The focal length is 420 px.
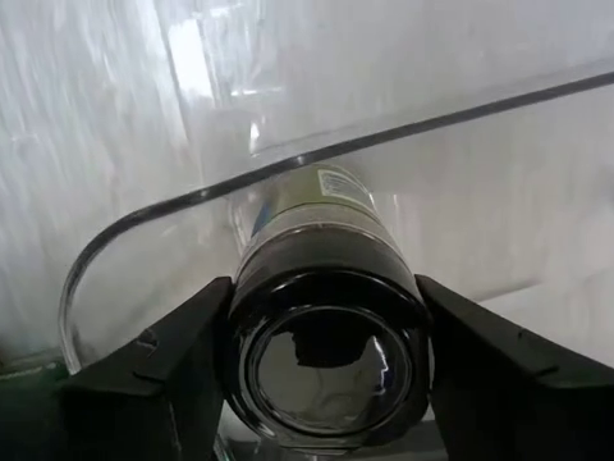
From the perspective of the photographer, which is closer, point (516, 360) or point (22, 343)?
point (516, 360)

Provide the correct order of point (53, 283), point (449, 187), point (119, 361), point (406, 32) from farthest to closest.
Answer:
point (53, 283) → point (449, 187) → point (406, 32) → point (119, 361)

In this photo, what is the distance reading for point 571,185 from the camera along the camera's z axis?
17.8 centimetres

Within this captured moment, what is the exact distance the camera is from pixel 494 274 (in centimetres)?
19.2

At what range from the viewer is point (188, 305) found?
8.5cm

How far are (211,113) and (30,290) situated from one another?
0.131m

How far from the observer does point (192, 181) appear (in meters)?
0.180

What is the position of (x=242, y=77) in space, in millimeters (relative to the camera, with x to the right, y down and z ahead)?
(-26, -61, 164)

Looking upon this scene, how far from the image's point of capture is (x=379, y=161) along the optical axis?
0.175 metres

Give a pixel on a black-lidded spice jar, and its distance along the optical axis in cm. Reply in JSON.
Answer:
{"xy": [322, 336], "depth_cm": 8.2}

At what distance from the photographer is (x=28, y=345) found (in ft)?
0.695

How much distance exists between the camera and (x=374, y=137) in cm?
17.2

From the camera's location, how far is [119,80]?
0.166 metres

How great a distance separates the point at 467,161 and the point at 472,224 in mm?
28

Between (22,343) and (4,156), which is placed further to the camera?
(22,343)

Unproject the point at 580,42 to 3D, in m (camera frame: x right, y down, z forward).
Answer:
(0.104, -0.071, 0.159)

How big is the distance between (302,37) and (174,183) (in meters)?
0.081

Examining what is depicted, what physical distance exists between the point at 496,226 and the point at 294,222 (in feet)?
0.387
